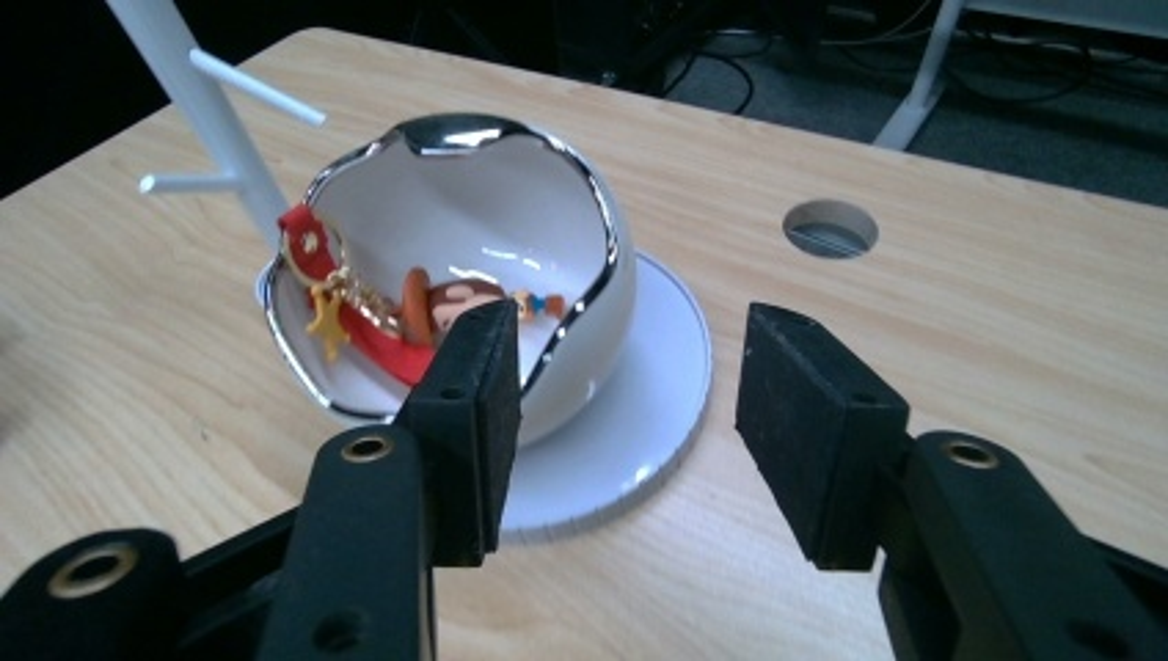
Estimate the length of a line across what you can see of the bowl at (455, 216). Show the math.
Physical size ~ 13.3 cm
Edges: (283, 251), (635, 297)
Apparent size = sqrt((635 - 283)**2 + (297 - 251)**2) = 355 px
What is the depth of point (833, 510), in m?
0.077
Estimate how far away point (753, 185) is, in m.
0.360
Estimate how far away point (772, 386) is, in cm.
9.2
